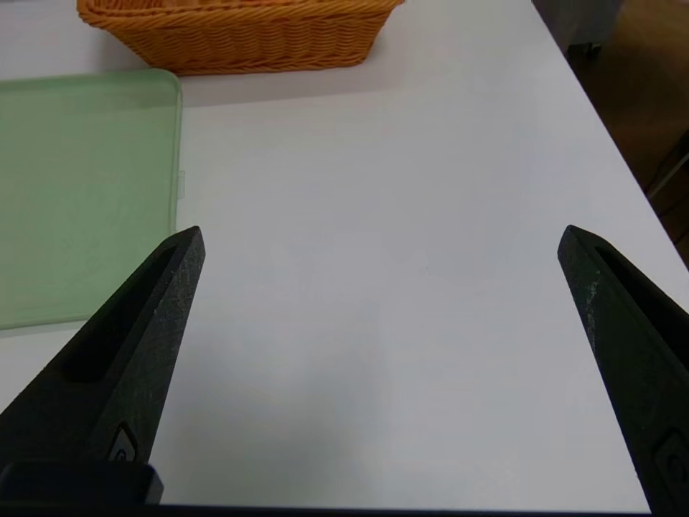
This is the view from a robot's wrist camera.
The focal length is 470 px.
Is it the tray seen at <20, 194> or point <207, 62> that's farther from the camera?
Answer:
Point <207, 62>.
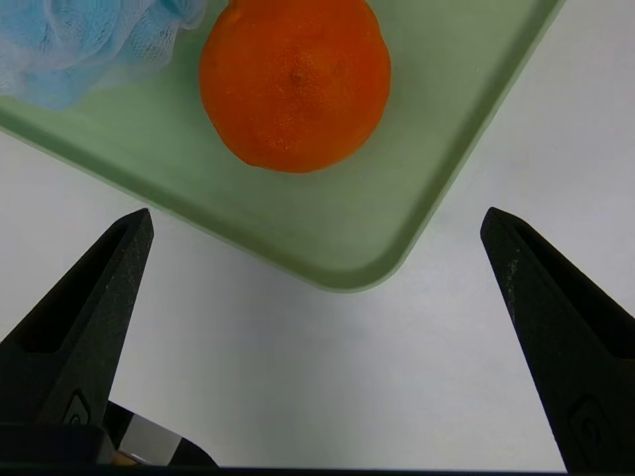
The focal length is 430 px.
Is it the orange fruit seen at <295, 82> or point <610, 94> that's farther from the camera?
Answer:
Point <610, 94>.
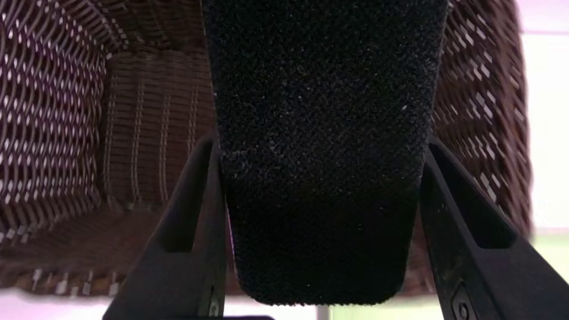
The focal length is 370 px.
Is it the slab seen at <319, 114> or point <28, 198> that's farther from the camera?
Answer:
Point <28, 198>.
